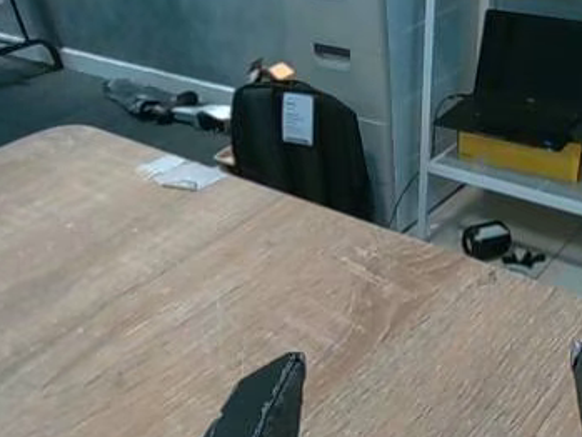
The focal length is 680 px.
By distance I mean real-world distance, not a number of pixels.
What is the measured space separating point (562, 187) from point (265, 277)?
1.088 meters

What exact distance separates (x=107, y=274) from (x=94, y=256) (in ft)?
0.066

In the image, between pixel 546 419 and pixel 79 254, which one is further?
pixel 79 254

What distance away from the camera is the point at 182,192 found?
41.3cm

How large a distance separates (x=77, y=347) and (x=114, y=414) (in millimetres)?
49

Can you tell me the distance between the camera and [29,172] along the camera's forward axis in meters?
0.459

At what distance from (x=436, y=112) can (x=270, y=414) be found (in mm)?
1399

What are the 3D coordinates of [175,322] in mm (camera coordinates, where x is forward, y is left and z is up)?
(308, 50, -47)

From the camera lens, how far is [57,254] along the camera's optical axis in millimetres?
370

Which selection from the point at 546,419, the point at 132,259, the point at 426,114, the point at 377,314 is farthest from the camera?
the point at 426,114

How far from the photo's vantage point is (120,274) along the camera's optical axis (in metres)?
0.347

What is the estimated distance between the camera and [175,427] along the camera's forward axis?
0.834ft

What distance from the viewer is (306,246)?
0.347 m

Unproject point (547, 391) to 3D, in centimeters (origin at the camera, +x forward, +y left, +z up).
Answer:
(24.1, -9.6, -6.5)

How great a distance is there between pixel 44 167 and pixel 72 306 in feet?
0.524

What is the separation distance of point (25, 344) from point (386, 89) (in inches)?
44.28

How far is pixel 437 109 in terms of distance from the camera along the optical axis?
143.3 cm

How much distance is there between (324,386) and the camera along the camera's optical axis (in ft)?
0.851

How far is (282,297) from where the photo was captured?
31.2cm

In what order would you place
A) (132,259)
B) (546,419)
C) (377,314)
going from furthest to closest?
1. (132,259)
2. (377,314)
3. (546,419)

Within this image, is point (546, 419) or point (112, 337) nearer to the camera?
point (546, 419)

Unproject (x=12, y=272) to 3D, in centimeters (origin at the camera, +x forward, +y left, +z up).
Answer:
(36.1, 13.8, -2.8)
